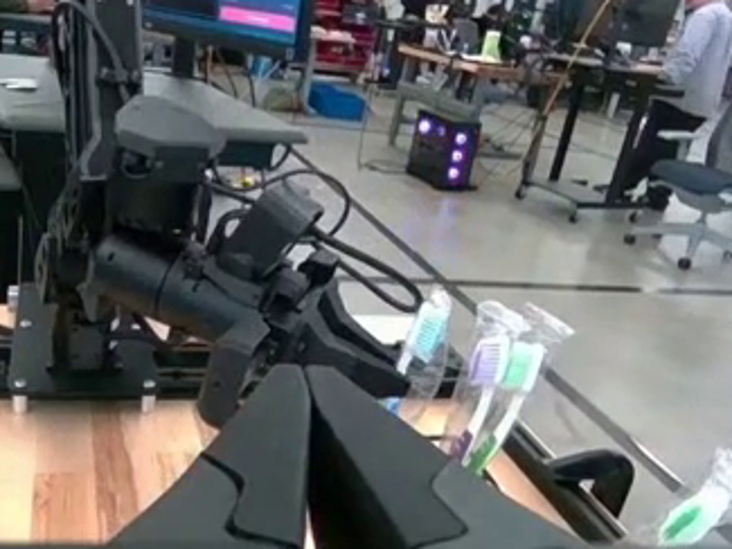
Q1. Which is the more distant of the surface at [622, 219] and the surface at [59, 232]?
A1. surface at [622, 219]

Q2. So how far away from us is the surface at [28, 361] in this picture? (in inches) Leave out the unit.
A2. 22.9

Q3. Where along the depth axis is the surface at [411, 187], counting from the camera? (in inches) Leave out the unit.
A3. 199.7

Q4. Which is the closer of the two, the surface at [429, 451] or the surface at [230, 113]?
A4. surface at [429, 451]

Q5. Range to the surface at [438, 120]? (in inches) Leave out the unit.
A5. 208.1

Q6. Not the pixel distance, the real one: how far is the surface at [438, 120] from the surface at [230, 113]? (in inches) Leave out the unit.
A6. 166.9

